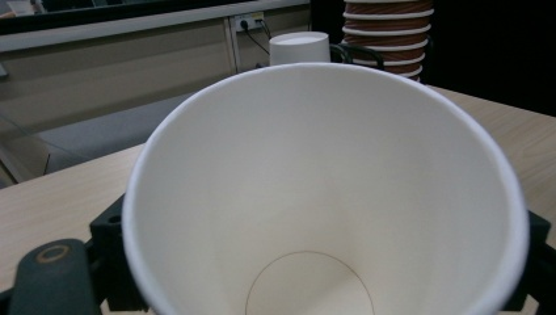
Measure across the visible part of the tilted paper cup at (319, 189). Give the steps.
True size ≈ 8.6 cm
Edges: (127, 189), (519, 189)
Apparent size = 519 − 127 = 392 px
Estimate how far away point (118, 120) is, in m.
1.889
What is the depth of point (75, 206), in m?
0.318
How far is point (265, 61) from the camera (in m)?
1.713
